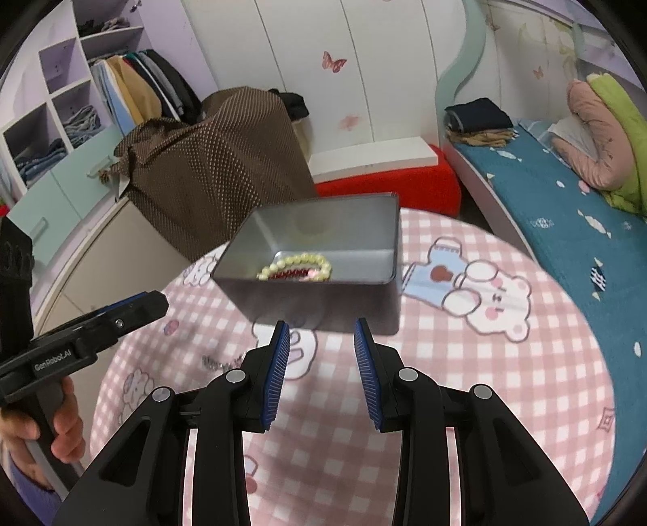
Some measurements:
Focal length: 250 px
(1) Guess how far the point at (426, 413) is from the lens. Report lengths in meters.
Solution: 0.06 m
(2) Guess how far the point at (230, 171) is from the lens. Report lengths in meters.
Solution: 0.62 m
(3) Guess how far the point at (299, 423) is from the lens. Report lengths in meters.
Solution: 0.16 m
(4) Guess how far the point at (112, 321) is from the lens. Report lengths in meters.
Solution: 0.11 m
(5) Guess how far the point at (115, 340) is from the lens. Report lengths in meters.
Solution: 0.11 m
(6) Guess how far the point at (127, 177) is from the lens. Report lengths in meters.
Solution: 0.65 m
